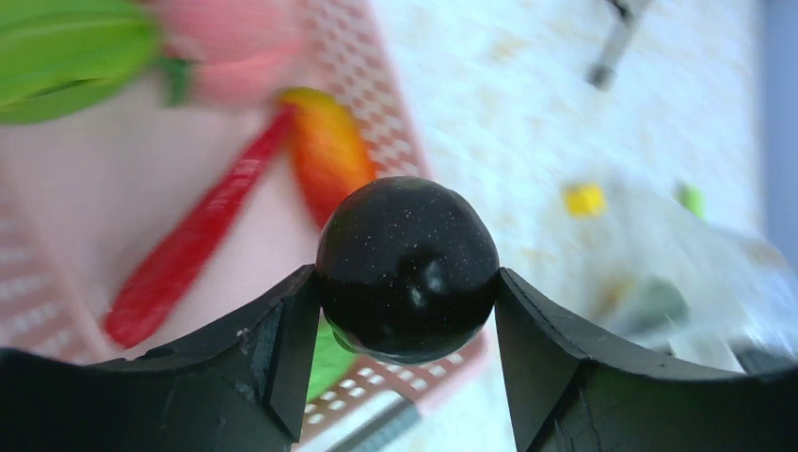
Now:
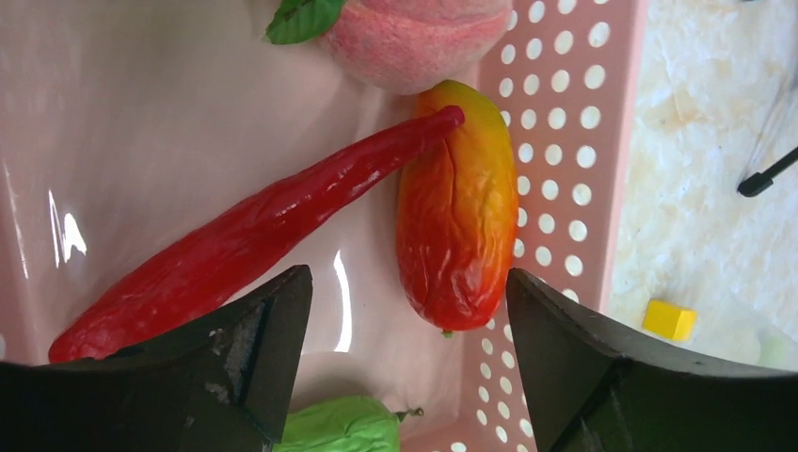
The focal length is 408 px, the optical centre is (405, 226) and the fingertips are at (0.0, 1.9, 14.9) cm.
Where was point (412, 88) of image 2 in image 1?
[261, 101]
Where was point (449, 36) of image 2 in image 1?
[262, 62]
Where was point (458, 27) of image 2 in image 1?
[264, 55]
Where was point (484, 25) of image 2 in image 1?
[281, 48]
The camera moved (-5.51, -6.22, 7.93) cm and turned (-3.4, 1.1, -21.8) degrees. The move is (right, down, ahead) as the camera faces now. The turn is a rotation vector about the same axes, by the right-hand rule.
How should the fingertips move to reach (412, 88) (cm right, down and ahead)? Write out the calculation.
Same point in image 1: (261, 101)
Lens distortion: small
Without the rotation = (261, 101) rotated by (3.4, -1.1, 21.8) degrees = (312, 26)
Disparity in x = 312 - 412 = -100 px
Pixels from centre = 312 - 405 = -93 px
Depth = (focal length · move right - pixels from centre · move ahead) / disparity = (408 · (-5.51) - (-93) · 7.93) / (-100) = (-2248.08 - (-737.49)) / (-100) = -1510.59 / (-100) = 15.1 cm
Right of the camera = (x - centre x) · depth / focal length = (412 - 405) · 15.1 / 408 = 0.3 cm
Down from the camera = (y - centre y) · depth / focal length = (88 - 226) · 15.1 / 408 = -5.1 cm
From the fingertips = (right, down, depth) - fingertips = (0.3, -5.1, 15.1) - (0.0, 1.9, 14.9) = (0.3, -7.0, 0.2) cm
If I closed now, would that point be between the fingertips? no
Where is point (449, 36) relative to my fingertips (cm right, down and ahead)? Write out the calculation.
Same point in image 1: (262, 62)
Lens distortion: small
Without the rotation = (262, 62) rotated by (3.4, -1.1, 21.8) degrees = (327, -12)
Disparity in x = 327 - 449 = -122 px
Pixels from centre = 327 - 405 = -78 px
Depth = (focal length · move right - pixels from centre · move ahead) / disparity = (408 · (-5.51) - (-78) · 7.93) / (-122) = (-2248.08 - (-618.54)) / (-122) = -1629.54 / (-122) = 13.4 cm
Right of the camera = (x - centre x) · depth / focal length = (449 - 405) · 13.4 / 408 = 1.4 cm
Down from the camera = (y - centre y) · depth / focal length = (36 - 226) · 13.4 / 408 = -6.2 cm
From the fingertips = (right, down, depth) - fingertips = (1.4, -6.2, 13.4) - (0.0, 1.9, 14.9) = (1.4, -8.1, -1.5) cm
If I closed now, would that point be between the fingertips? no
